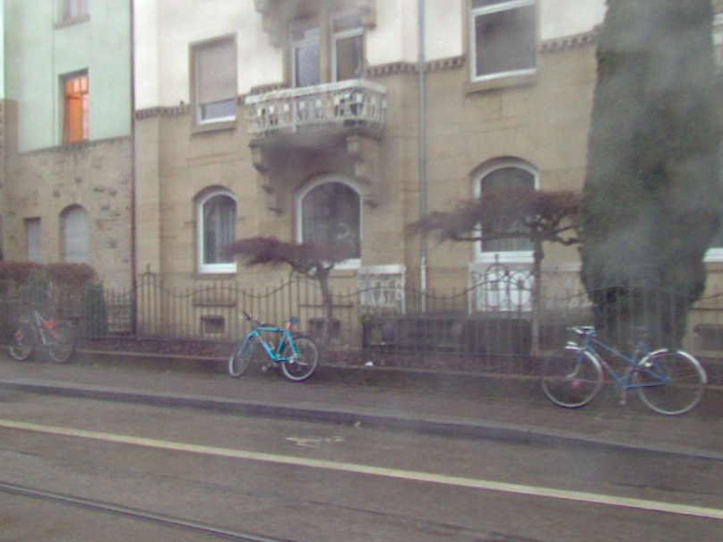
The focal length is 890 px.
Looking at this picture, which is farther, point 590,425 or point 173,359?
point 173,359

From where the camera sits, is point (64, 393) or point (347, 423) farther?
point (64, 393)

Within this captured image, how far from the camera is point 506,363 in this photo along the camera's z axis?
13.6 metres

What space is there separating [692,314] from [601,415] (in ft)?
5.90

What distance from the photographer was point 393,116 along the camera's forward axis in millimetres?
18742

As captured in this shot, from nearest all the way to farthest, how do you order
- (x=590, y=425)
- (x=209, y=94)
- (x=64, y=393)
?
(x=590, y=425) < (x=64, y=393) < (x=209, y=94)

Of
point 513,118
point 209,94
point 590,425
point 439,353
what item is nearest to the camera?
point 590,425

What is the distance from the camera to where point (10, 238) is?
25.2 meters

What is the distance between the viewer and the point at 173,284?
22293 millimetres

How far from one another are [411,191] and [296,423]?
29.5 ft

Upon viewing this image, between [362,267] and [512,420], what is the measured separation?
9237mm

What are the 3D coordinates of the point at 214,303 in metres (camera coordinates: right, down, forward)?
(-3.60, 0.75, 21.57)

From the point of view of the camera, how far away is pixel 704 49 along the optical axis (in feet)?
36.6

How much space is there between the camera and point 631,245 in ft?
36.5

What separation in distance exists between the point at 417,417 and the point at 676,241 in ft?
12.0

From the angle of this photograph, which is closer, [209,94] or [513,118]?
[513,118]

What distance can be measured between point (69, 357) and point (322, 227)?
7.27 m

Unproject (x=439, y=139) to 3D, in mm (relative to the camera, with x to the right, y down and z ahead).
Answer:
(1535, -2613, 18648)

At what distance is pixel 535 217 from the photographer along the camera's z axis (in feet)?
43.4

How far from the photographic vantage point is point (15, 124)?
2536cm

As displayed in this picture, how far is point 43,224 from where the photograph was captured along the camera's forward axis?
24878 mm

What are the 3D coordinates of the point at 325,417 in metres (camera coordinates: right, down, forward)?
(-0.43, 1.65, 10.35)

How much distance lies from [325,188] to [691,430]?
11.8 meters
